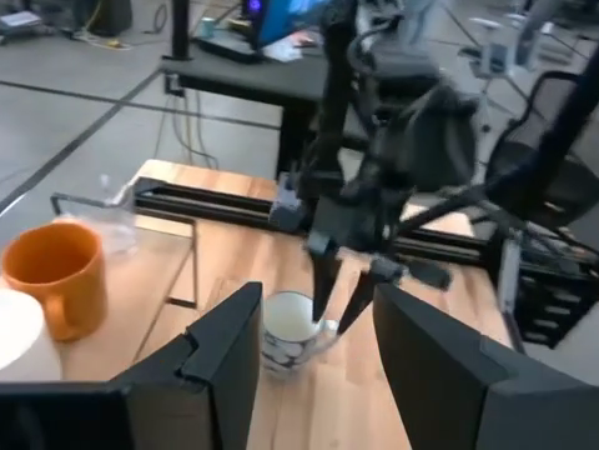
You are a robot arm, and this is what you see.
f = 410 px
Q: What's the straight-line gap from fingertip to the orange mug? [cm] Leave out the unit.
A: 40.4
